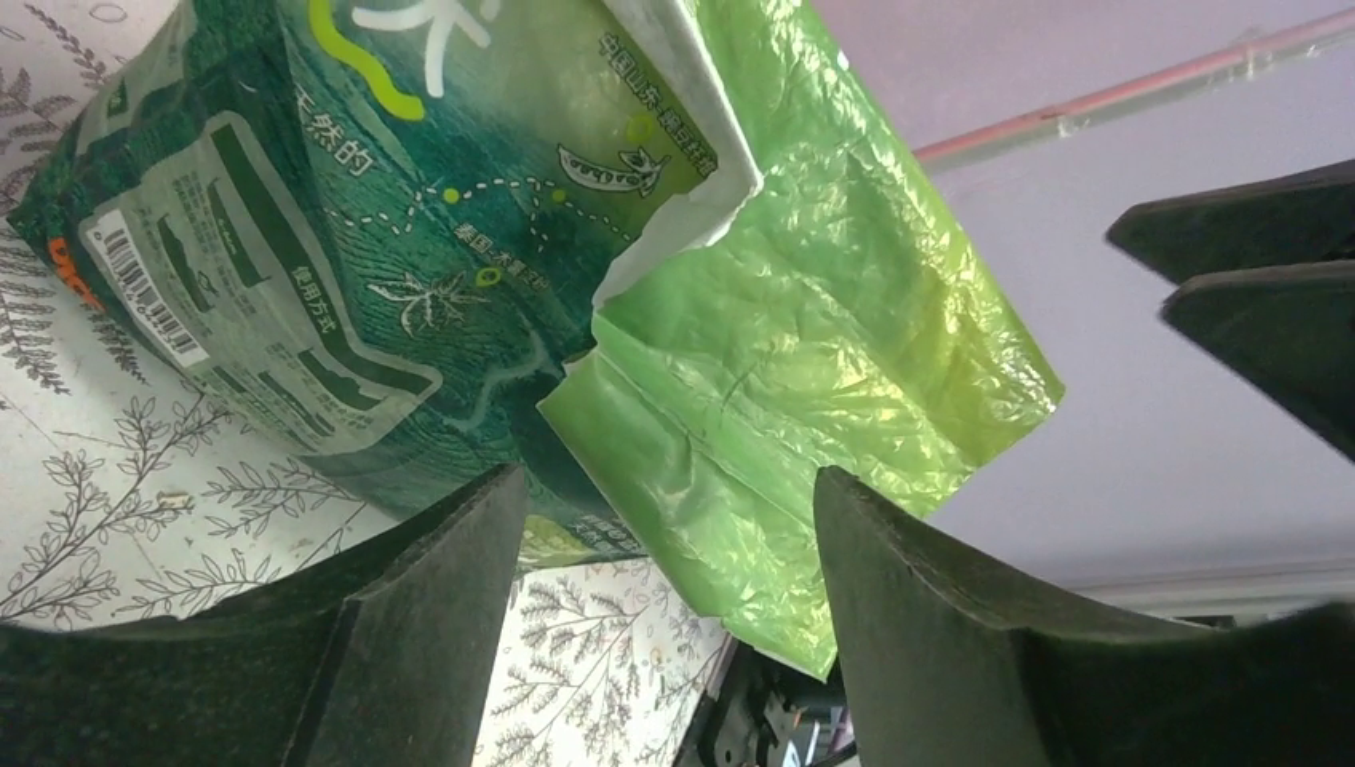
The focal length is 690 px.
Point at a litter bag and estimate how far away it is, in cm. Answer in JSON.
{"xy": [815, 344], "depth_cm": 15.8}
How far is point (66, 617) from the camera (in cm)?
17.1
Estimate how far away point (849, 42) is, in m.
0.55
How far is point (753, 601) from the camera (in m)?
0.17
